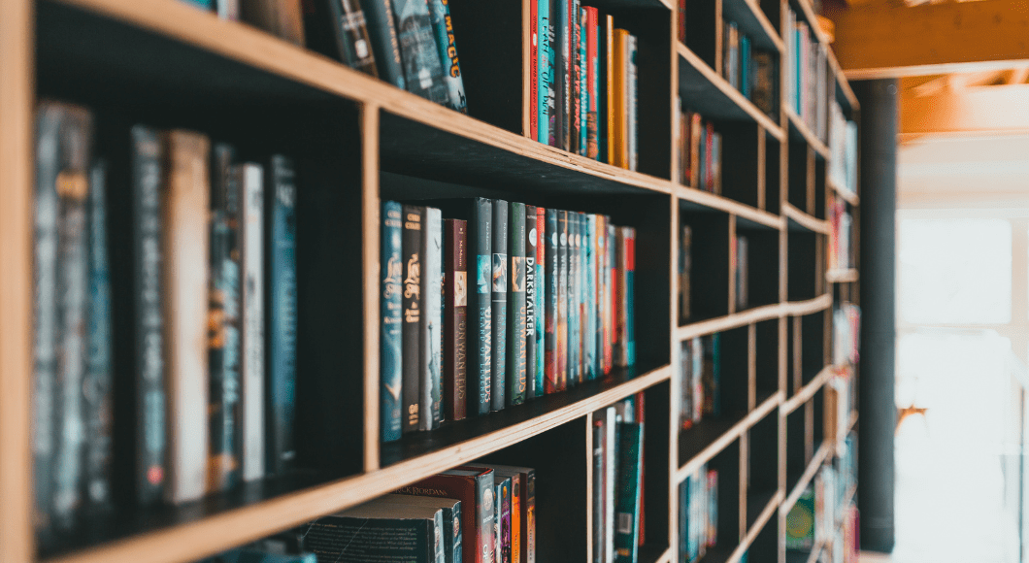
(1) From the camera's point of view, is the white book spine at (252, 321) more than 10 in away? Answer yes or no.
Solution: yes
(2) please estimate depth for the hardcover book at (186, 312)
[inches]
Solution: 22.0 in
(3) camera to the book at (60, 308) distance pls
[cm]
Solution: 49.5 cm
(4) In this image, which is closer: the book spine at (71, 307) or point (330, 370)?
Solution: the book spine at (71, 307)
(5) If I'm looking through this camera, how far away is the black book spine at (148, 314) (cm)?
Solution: 54.3 cm
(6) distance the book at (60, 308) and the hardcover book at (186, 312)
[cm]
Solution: 7.9 cm
